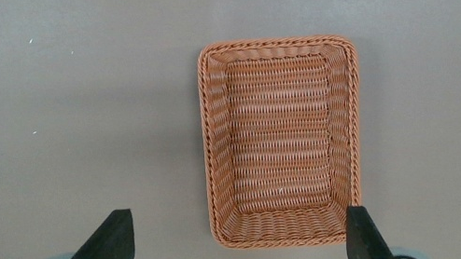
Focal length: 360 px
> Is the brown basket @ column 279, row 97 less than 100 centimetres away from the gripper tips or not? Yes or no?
yes
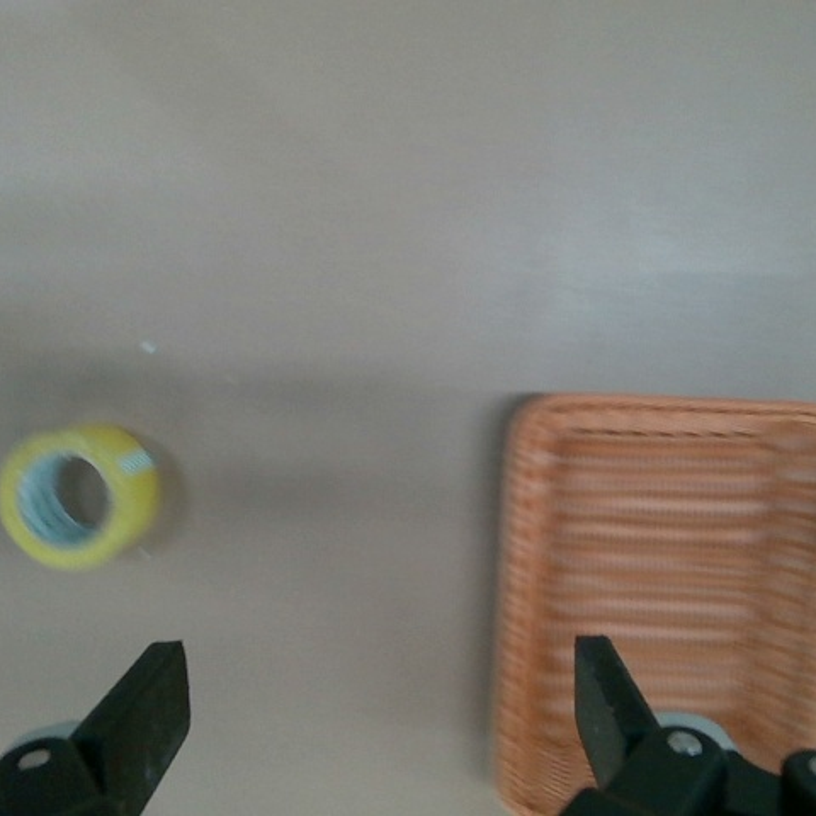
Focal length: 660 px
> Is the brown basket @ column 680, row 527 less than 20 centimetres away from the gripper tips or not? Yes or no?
no
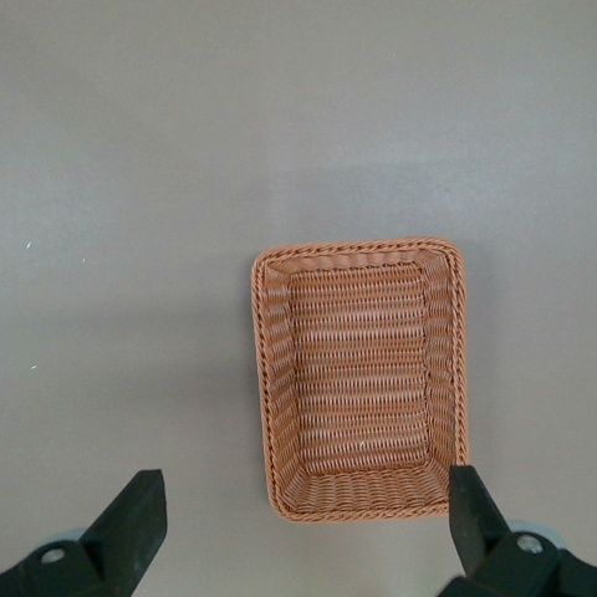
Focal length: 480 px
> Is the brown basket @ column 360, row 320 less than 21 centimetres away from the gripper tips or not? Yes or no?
no
